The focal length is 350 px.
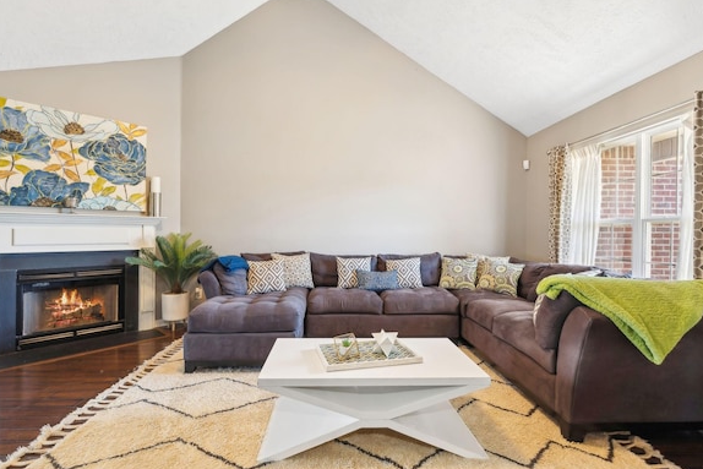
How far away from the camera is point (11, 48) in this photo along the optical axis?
278 cm

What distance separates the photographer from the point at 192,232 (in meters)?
4.08

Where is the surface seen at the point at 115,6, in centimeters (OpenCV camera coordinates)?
(-208, -200, 299)

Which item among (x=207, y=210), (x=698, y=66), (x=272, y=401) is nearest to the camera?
(x=272, y=401)

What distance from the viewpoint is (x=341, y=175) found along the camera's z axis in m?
4.29

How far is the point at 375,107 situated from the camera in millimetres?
4329

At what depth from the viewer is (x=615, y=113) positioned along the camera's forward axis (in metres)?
3.23

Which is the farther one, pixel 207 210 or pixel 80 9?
pixel 207 210

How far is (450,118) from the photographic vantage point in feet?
14.5

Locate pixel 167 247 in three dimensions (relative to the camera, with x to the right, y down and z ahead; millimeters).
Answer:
(-1997, 148, 3682)

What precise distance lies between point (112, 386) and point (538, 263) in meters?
3.77

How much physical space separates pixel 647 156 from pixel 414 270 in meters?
2.24

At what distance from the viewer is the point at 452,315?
10.7 ft

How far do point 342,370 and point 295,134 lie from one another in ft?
10.7

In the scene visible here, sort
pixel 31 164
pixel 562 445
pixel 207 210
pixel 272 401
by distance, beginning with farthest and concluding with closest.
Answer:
pixel 207 210, pixel 31 164, pixel 272 401, pixel 562 445

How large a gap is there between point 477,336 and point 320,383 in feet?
5.97

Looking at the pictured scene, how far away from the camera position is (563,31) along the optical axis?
2.87 m

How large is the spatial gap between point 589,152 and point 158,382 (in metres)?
4.30

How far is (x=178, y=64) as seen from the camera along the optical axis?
3.98 metres

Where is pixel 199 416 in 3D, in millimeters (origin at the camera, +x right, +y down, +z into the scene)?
(-865, 1033, 1929)

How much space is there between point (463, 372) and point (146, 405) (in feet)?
6.08

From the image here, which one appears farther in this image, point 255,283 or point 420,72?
point 420,72

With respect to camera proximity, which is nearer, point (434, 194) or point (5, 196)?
point (5, 196)
